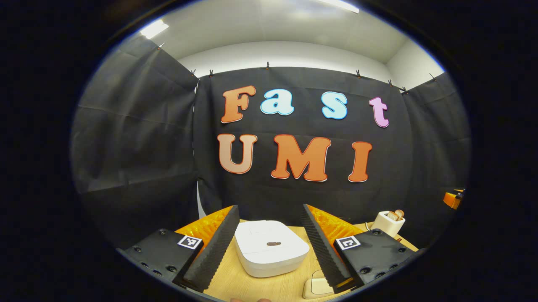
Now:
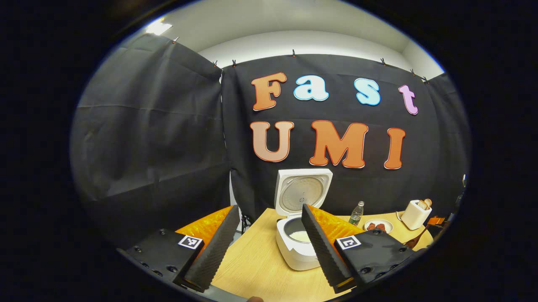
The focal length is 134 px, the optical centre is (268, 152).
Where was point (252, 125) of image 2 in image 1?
[219, 136]
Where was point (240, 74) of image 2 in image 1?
[214, 85]
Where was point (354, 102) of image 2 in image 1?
[318, 117]
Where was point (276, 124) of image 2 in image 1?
[241, 137]
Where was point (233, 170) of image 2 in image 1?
[200, 180]
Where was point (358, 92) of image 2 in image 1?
[324, 106]
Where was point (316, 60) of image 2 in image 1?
[288, 73]
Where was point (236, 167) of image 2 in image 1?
[202, 176]
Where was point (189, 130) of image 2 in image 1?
[159, 138]
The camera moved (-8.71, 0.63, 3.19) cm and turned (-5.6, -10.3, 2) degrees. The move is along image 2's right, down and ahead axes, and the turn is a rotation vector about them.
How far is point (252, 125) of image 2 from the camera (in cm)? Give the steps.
Same point in image 1: (219, 136)
Lens distortion: small
Without the rotation = (219, 136) rotated by (5.6, 10.3, -2) degrees = (244, 125)
Parallax in x = 244 - 252 = -8 px, too small to triangulate
Estimated depth ~ 98.7 cm
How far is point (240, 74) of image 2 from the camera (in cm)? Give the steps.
Same point in image 1: (214, 85)
Lens distortion: too large to triangulate
Estimated depth ~ 97.0 cm
